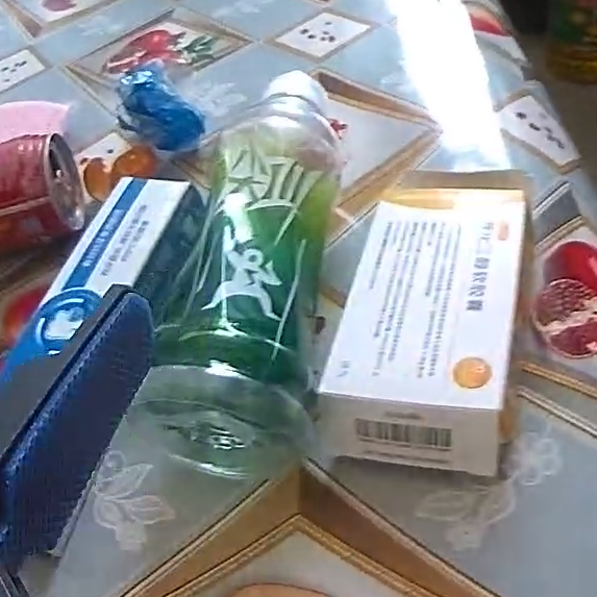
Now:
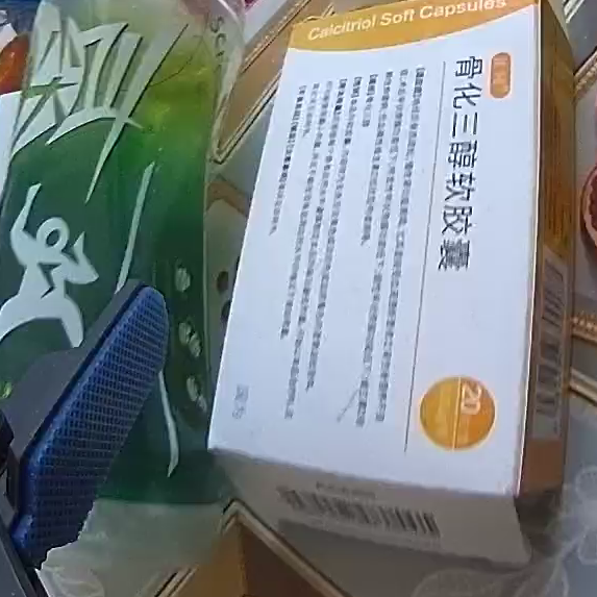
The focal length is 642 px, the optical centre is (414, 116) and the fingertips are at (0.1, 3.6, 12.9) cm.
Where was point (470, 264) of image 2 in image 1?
[483, 310]
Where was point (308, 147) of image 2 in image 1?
[394, 250]
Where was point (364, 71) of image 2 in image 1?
[429, 219]
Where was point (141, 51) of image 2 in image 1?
[303, 177]
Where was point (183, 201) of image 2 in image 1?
[315, 263]
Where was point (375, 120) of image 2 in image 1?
[435, 243]
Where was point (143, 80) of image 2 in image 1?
[304, 193]
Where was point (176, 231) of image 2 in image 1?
[312, 277]
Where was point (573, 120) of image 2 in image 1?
[530, 268]
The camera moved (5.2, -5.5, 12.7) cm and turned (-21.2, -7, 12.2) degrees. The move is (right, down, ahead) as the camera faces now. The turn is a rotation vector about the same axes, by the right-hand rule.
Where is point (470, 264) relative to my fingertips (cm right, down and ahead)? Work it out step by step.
In image 1: (483, 310)
Lens distortion: small
Corrected for the turn = (483, 310) rotated by (21.2, 7, -12.2) degrees = (574, 43)
Parallax in y = 43 - 264 = -221 px
Pixels from centre = 43 - 116 = -73 px
Depth = (focal length * move down - pixels from centre * move ahead) / parallax = (642 * (-5.5) - (-73) * 12.7) / (-221) = (-3531 - (-927.1)) / (-221) = -2603.9 / (-221) = 11.8 cm
Right of the camera = (x - centre x) * depth / focal length = (470 - 414) * 11.8 / 642 = 1.0 cm
Down from the camera = (y - centre y) * depth / focal length = (264 - 116) * 11.8 / 642 = 2.7 cm
From the fingertips = (right, down, depth) - fingertips = (1.0, 2.7, 11.8) - (0.1, 3.6, 12.9) = (0.9, -0.9, -1.1) cm
If I closed now, would that point be between the fingertips? maybe
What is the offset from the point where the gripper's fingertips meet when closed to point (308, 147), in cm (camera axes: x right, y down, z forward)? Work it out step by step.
In image 1: (394, 250)
Lens distortion: small
Corrected for the turn = (394, 250) rotated by (21.2, 7, -12.2) degrees = (476, 4)
Parallax in x = 476 - 308 = 168 px
Pixels from centre = 476 - 414 = 62 px
Depth = (focal length * move right - pixels from centre * move ahead) / parallax = (642 * 5.2 - 62 * 12.7) / 168 = (3338.4 - 787.4) / 168 = 2551 / 168 = 15.2 cm
Right of the camera = (x - centre x) * depth / focal length = (308 - 414) * 15.2 / 642 = -2.5 cm
Down from the camera = (y - centre y) * depth / focal length = (147 - 116) * 15.2 / 642 = 0.7 cm
From the fingertips = (right, down, depth) - fingertips = (-2.5, 0.7, 15.2) - (0.1, 3.6, 12.9) = (-2.6, -2.9, 2.3) cm
If I closed now, would that point be between the fingertips? no
